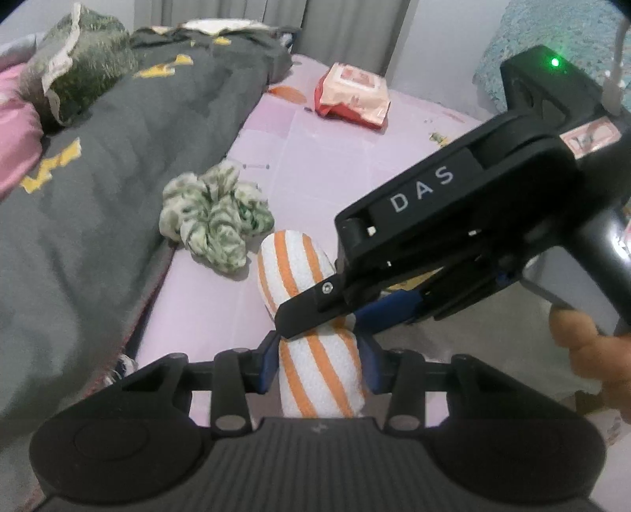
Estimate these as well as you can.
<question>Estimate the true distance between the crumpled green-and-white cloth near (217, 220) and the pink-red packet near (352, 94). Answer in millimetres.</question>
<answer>approx 310 mm</answer>
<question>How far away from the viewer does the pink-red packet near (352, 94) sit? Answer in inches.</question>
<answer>Estimated at 14.7 in.</answer>
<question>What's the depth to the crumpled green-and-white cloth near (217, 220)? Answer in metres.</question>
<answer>Looks like 0.191 m.</answer>
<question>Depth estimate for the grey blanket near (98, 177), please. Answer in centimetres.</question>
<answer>16.4 cm or so.</answer>
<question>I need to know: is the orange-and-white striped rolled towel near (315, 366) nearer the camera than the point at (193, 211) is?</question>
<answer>yes</answer>
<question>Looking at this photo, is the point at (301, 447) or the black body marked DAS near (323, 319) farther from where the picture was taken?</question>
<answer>The black body marked DAS near (323, 319), by depth.</answer>
